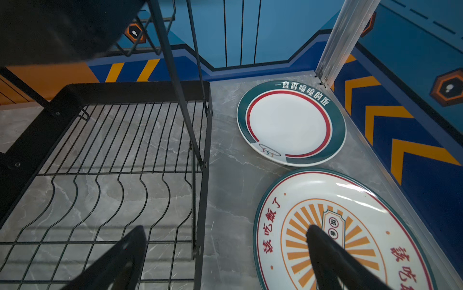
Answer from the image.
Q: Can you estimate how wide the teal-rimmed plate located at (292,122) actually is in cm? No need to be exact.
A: 20 centimetres
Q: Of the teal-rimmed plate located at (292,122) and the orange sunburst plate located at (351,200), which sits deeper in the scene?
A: the teal-rimmed plate
